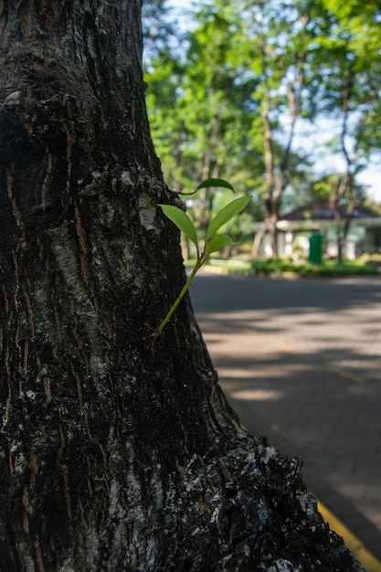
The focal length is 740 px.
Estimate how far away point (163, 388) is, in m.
0.618
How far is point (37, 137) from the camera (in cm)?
57.5
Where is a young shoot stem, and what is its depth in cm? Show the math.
Position in the image: (180, 296)
Endpoints: (151, 348), (205, 252)
Apparent size = sqrt((205 - 151)**2 + (348 - 252)**2) = 110 px
True size ~ 8.6 cm
Depth = focal length * true size / apparent size = 740 * 8.6 / 110 = 57.9 cm
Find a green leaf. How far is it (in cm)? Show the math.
Position in the image: (227, 214)
Endpoints: (206, 233), (250, 196)
Apparent size = sqrt((250 - 206)**2 + (233 - 196)**2) = 57 px
True size ~ 4.4 cm
Depth = focal length * true size / apparent size = 740 * 4.4 / 57 = 57.1 cm
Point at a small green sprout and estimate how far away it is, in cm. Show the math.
Position in the image: (210, 237)
Endpoints: (152, 348), (227, 182)
Apparent size = sqrt((227 - 152)**2 + (348 - 182)**2) = 182 px
True size ~ 14.0 cm
Depth = focal length * true size / apparent size = 740 * 14.0 / 182 = 56.9 cm
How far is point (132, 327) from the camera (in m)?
0.605
